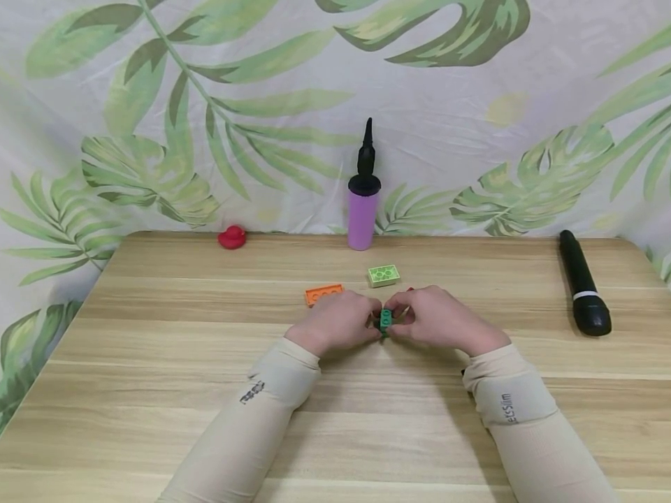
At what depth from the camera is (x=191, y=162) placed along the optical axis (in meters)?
0.48

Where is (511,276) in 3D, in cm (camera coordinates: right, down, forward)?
(32.1, 5.0, 61.6)

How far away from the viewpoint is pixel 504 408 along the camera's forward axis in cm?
36.3

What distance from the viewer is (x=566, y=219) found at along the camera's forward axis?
0.64m

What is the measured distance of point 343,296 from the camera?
462 mm

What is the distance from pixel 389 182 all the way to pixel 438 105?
0.507ft

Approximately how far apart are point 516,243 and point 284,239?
1.507ft

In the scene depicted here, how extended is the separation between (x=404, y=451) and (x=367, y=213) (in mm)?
383

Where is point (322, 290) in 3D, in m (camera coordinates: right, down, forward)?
(-0.023, 0.074, 0.574)

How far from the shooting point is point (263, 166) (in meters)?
0.52

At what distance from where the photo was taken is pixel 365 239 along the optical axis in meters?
0.63

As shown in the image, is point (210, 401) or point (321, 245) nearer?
point (210, 401)

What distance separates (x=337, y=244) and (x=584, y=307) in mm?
425

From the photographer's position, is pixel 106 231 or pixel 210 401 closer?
pixel 210 401

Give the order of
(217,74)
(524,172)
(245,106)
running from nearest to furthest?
(217,74) < (245,106) < (524,172)

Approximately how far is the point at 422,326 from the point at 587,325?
0.926 ft

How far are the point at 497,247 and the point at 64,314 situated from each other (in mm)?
796

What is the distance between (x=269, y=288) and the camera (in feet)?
1.93

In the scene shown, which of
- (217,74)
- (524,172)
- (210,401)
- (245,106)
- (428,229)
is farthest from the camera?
(428,229)

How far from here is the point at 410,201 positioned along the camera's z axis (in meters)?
0.58

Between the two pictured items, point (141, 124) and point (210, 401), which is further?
point (210, 401)

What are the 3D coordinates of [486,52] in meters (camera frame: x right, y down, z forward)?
(0.162, -0.237, 0.362)

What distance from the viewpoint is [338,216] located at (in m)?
0.65
